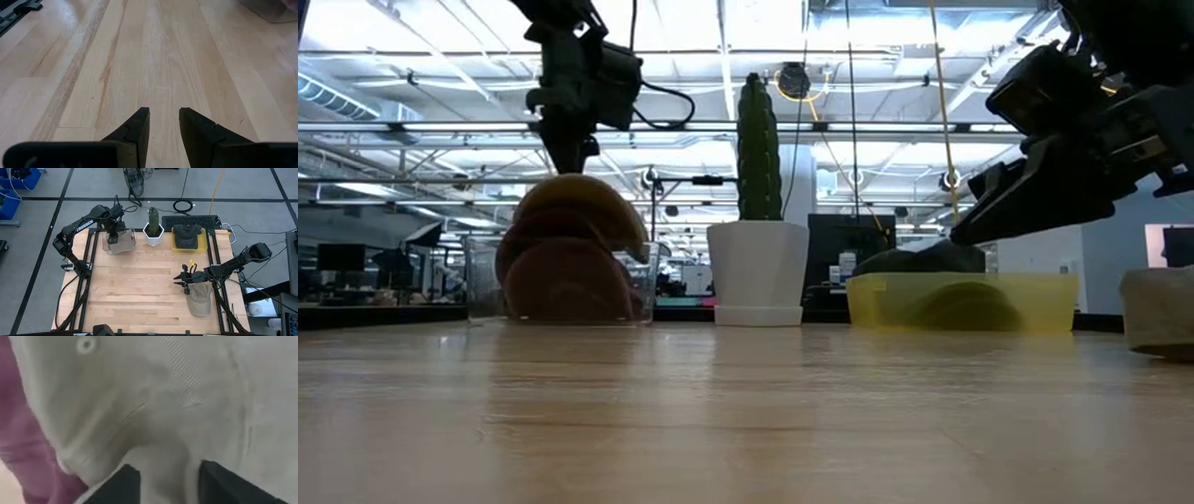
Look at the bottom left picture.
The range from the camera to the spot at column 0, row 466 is 0.285m.
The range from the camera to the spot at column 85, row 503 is 0.074m.
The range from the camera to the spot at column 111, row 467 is 0.111m.
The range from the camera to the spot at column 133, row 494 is 0.083m.
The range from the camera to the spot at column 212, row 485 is 0.090m.
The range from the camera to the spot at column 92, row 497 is 0.076m.
